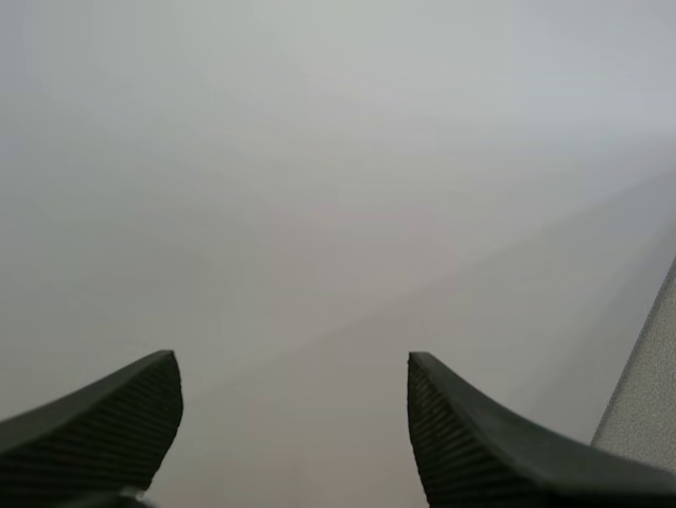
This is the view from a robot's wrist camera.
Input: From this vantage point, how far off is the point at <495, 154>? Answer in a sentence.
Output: The distance between the lens and the point at <495, 154> is 0.369 m.
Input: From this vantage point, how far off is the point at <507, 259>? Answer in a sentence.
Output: The distance between the lens and the point at <507, 259> is 0.404 m.
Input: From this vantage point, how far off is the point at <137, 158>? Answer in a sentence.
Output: The distance between the lens and the point at <137, 158> is 0.342 m.
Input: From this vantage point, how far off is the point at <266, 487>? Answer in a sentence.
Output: The distance between the lens and the point at <266, 487> is 0.469 m.
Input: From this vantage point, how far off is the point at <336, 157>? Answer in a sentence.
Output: The distance between the lens and the point at <336, 157> is 0.357 m.
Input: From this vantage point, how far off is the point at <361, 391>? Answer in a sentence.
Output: The distance between the lens and the point at <361, 391> is 0.436 m.
